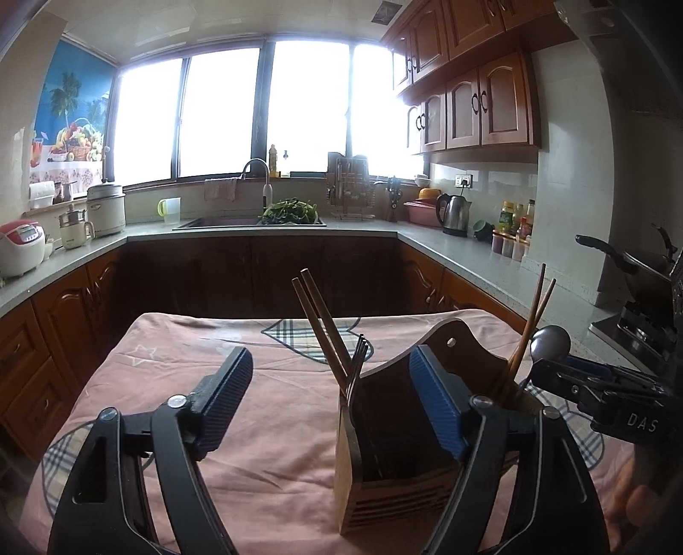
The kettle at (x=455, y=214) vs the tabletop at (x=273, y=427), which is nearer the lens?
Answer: The tabletop.
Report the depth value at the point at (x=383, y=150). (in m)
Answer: 1.84 m.
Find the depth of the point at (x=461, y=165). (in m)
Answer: 1.48 m.
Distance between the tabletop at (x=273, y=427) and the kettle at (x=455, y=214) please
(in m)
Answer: 1.39 m.
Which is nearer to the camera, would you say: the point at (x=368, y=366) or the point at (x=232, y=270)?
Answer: The point at (x=368, y=366).
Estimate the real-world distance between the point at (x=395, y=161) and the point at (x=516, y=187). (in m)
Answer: 1.04 m.
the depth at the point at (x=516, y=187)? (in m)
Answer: 1.02 m.
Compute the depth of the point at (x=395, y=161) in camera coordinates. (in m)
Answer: 1.85 m.
